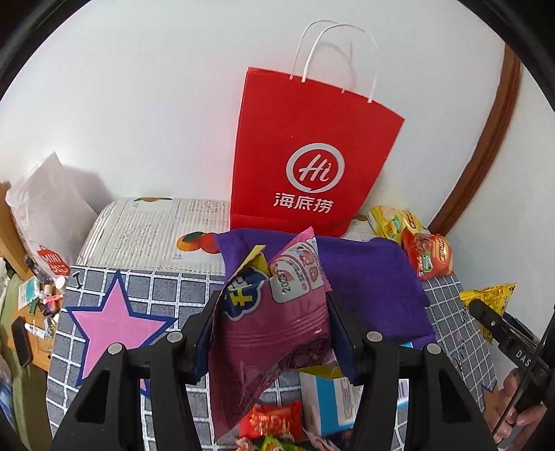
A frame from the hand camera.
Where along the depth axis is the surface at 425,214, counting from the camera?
around 58.0 centimeters

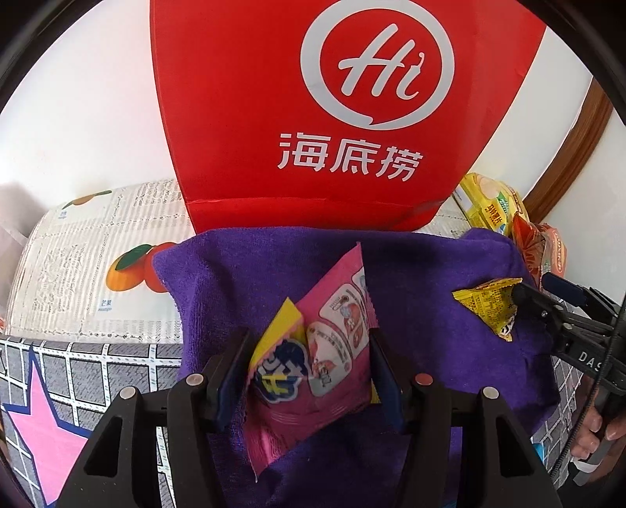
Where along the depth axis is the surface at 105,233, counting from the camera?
around 17.7 centimeters

